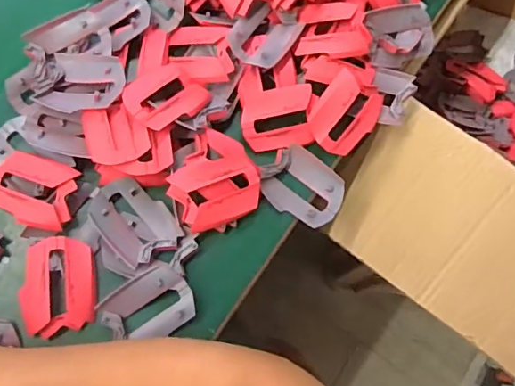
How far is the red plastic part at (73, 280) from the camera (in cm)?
44.7
